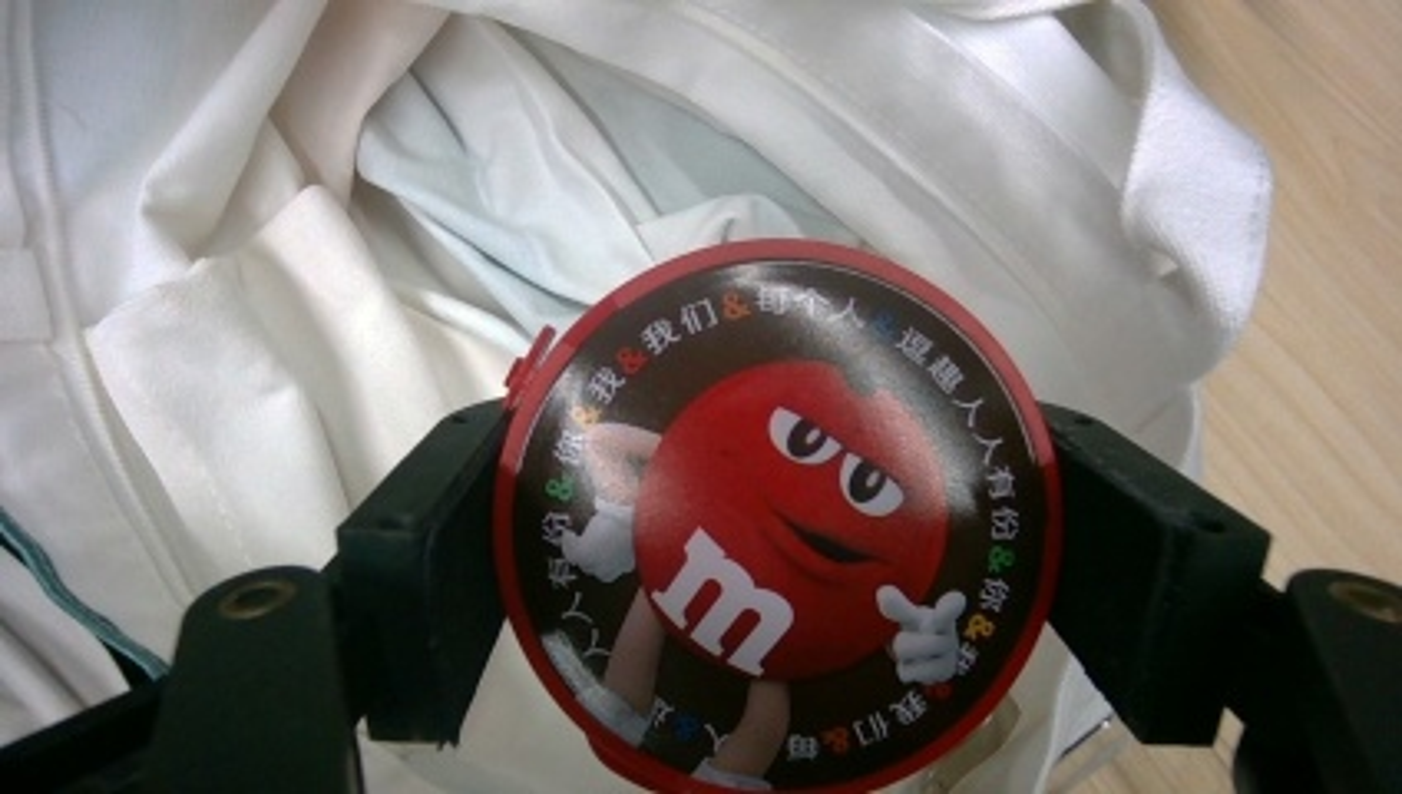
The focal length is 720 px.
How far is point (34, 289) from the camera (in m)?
0.187
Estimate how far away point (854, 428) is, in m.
0.070
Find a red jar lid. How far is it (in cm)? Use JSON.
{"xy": [772, 524], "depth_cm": 6.9}
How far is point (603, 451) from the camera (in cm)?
7.0
